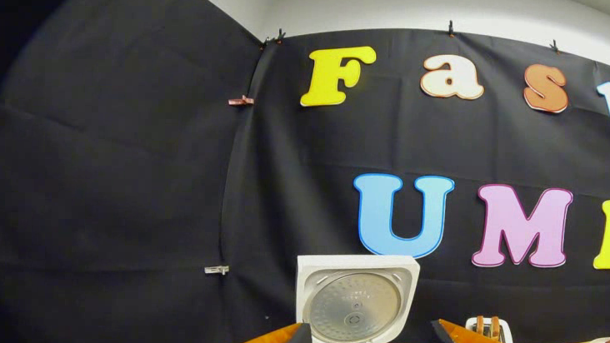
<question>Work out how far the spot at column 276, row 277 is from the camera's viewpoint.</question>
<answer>Roughly 92.3cm from the viewpoint.</answer>
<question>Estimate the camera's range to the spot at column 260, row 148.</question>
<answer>That's 106.5cm.</answer>
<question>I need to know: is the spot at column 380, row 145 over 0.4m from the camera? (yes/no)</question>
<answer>Yes</answer>
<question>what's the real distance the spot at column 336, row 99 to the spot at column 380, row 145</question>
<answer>Looks like 27.8cm.</answer>
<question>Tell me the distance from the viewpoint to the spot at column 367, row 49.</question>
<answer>The spot at column 367, row 49 sits about 101.4cm away.</answer>
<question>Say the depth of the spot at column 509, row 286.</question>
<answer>Estimated at 57.5cm.</answer>
